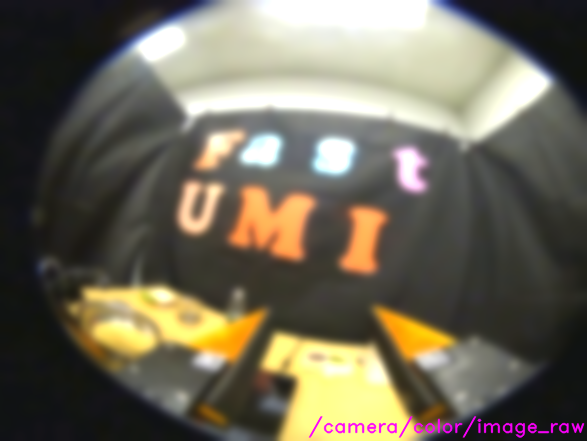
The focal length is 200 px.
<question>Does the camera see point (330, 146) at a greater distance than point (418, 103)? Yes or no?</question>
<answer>No</answer>
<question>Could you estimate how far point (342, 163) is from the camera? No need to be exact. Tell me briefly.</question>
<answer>The depth of point (342, 163) is 866 mm.</answer>
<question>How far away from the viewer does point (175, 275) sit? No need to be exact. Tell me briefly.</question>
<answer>Point (175, 275) lies at roughly 912 mm from the camera.</answer>
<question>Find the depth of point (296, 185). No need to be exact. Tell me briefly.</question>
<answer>Along the camera's viewing axis, point (296, 185) is 864 mm out.</answer>
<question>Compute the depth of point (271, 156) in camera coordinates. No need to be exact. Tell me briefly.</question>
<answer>Point (271, 156) sits 949 mm from the camera.</answer>
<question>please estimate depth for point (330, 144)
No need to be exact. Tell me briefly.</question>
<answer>The z-distance from the camera to point (330, 144) is 917 mm.</answer>
